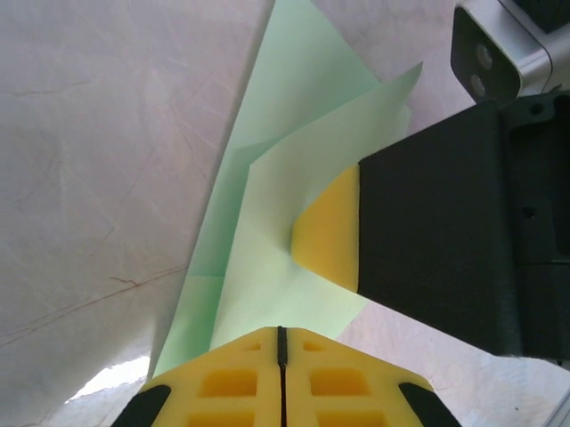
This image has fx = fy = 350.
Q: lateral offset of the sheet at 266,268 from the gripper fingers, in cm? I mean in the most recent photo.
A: 0.5 centimeters left
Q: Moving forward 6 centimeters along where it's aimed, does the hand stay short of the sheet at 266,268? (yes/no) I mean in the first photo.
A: No
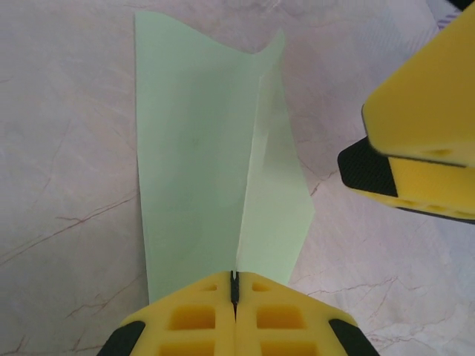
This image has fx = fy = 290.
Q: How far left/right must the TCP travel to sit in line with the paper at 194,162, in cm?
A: 1.8 centimeters left
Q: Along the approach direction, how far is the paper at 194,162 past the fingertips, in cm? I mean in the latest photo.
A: ~5.5 centimeters
